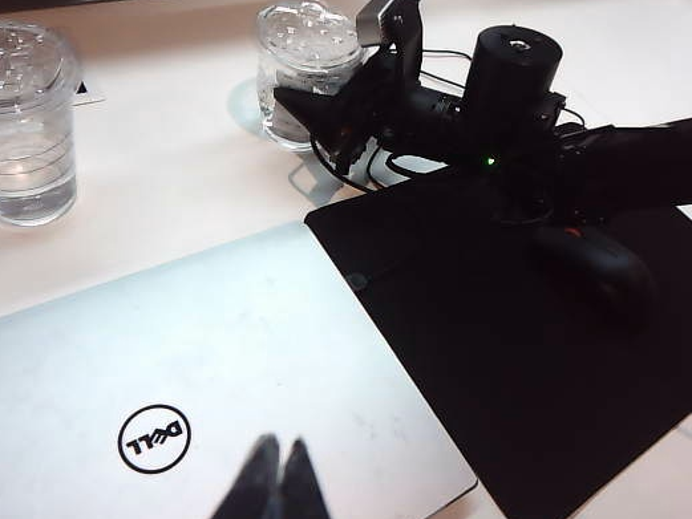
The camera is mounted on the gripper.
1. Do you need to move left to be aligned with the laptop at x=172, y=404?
yes
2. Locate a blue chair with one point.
I don't see a blue chair.
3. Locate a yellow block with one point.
I can't answer that: there isn't a yellow block in the photo.
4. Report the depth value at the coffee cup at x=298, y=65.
Somewhere near 481 mm.
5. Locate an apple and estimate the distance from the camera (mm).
I can't find the apple in this picture.
